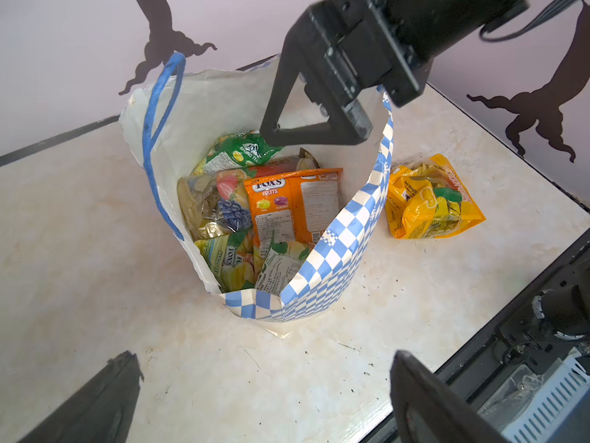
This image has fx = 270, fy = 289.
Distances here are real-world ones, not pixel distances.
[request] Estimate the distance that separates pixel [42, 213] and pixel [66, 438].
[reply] 57cm
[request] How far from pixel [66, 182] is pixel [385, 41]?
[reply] 60cm
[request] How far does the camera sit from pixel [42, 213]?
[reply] 45cm
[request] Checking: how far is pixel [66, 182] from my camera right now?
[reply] 48cm
